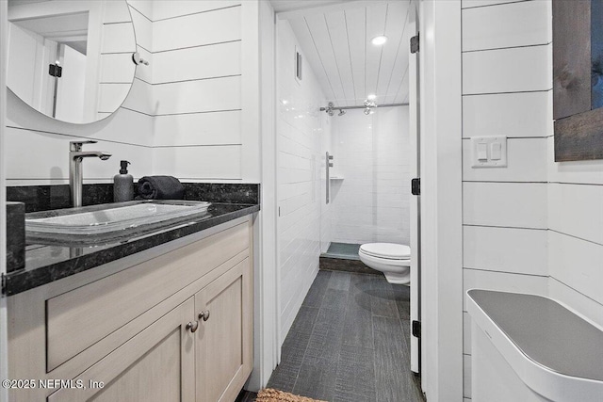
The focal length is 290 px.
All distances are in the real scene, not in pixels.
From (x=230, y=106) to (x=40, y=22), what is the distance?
0.73 metres

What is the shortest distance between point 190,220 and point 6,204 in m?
0.53

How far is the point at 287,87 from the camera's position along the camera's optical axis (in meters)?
1.99

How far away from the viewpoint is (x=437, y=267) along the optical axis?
1.17 metres

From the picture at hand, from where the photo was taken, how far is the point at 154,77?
157cm

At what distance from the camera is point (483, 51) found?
43.5 inches

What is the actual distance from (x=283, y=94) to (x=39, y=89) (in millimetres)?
1214

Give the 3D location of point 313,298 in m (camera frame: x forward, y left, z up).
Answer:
(2.61, -0.11, -0.89)

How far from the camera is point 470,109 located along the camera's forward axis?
1121 mm

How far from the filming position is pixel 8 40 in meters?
0.93

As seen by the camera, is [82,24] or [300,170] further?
[300,170]

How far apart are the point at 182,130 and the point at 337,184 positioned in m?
2.82

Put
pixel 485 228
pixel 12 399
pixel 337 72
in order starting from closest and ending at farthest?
pixel 12 399
pixel 485 228
pixel 337 72

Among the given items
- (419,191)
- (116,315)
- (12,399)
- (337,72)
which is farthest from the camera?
(337,72)

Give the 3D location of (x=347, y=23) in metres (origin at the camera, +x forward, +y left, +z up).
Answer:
(2.07, -0.33, 1.28)

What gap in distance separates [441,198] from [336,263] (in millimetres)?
2346

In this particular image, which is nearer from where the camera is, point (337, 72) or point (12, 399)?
point (12, 399)

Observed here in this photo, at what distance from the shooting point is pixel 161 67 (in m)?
1.56

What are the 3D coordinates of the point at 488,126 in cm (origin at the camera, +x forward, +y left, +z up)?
(111, -72, 29)

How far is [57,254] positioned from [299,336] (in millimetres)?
1744

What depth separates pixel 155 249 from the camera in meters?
0.76

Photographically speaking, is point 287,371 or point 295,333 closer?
point 287,371

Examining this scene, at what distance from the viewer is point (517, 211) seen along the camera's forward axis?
1.09m
